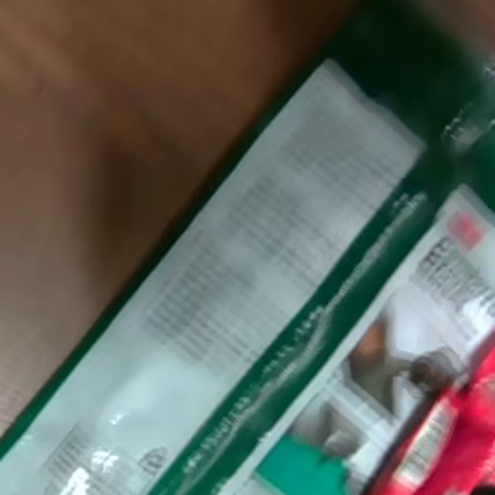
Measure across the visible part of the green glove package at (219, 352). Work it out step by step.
Physical size ~ 11.4 cm
Endpoints: (135, 280), (367, 479)
Apparent size = sqrt((367 - 135)**2 + (479 - 280)**2) = 306 px
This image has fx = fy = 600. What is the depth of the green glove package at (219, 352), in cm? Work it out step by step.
Distance = focal length * physical size / apparent size = 600 * 11.4 / 306 = 22.4 cm
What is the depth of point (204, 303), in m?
0.22
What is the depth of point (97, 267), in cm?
22.7
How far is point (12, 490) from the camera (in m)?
0.22
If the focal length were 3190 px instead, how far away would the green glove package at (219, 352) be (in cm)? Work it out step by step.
Distance = focal length * physical size / apparent size = 3190 * 11.4 / 306 = 118.8 cm
